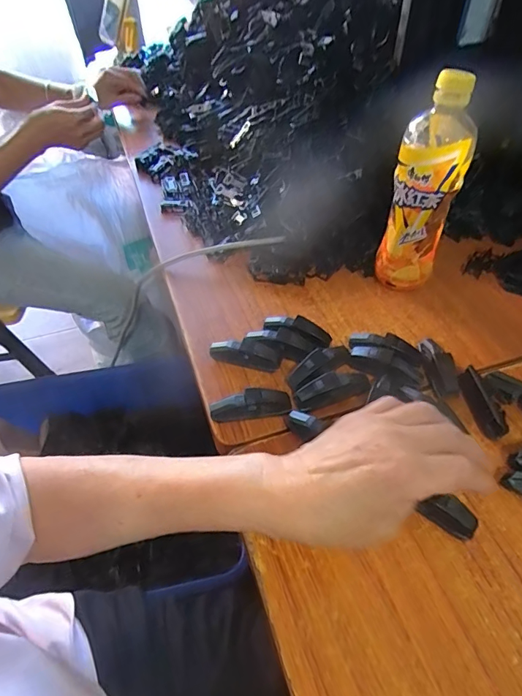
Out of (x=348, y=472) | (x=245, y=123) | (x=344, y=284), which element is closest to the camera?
(x=348, y=472)

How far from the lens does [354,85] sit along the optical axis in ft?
2.105

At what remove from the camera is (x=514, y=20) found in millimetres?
674

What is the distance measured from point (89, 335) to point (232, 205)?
0.642 metres

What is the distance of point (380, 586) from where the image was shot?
1.031ft

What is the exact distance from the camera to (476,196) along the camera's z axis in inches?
25.06

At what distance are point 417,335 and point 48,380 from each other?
0.666 meters

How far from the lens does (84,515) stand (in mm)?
308

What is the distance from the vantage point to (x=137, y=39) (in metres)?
1.246

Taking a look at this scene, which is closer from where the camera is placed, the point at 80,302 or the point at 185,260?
the point at 185,260

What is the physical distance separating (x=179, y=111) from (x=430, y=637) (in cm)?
83.8

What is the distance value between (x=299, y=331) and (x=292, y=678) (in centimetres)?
29.4

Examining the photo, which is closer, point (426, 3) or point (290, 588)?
point (290, 588)

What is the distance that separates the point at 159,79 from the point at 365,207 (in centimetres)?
64.5

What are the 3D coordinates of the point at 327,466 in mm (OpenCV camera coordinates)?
(41, 73, 274)

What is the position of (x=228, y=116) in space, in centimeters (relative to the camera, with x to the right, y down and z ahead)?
(-5.4, -38.6, 73.6)

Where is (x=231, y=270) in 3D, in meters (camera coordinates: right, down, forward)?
(-0.037, -0.097, 0.558)

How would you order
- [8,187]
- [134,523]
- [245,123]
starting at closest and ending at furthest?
1. [134,523]
2. [245,123]
3. [8,187]

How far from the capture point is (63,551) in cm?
31.8

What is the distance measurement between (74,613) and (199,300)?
33.1cm

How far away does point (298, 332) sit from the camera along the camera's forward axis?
46.5cm

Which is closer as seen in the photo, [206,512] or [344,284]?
[206,512]

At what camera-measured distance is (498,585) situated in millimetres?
317
